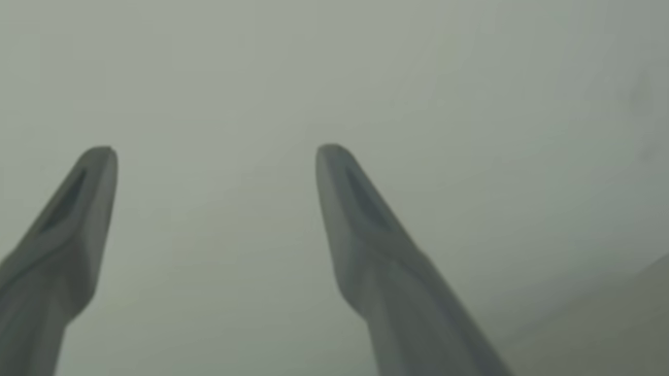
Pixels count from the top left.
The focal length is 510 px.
### Estimate how far from the lens the spot at (x=223, y=97) is. Answer in a sentence.
The range from the camera to the spot at (x=223, y=97) is 0.463 meters.

### Find the depth of the spot at (x=629, y=329). Tell me briefly.
The spot at (x=629, y=329) sits 0.522 meters from the camera.

### For this image, determine the depth of the spot at (x=202, y=26). Answer in a sentence.
Judging by eye, the spot at (x=202, y=26) is 0.437 meters from the camera.

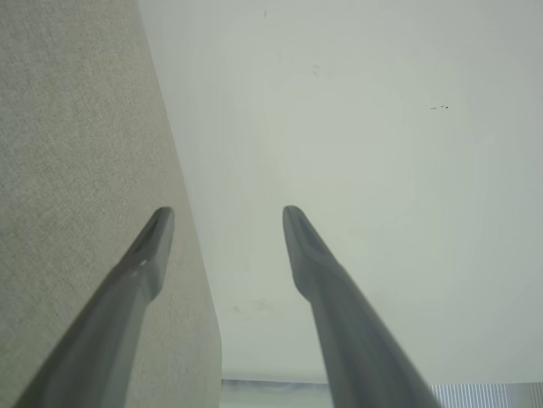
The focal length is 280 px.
### Estimate how far from the lens the spot at (x=517, y=75) is. Answer in a sentence.
The range from the camera to the spot at (x=517, y=75) is 0.571 meters.

### Find the depth of the spot at (x=164, y=153). Tell me briefly.
The spot at (x=164, y=153) sits 0.337 meters from the camera.

### For this image, determine the depth of the spot at (x=280, y=133). Answer in a sentence.
Judging by eye, the spot at (x=280, y=133) is 0.626 meters from the camera.

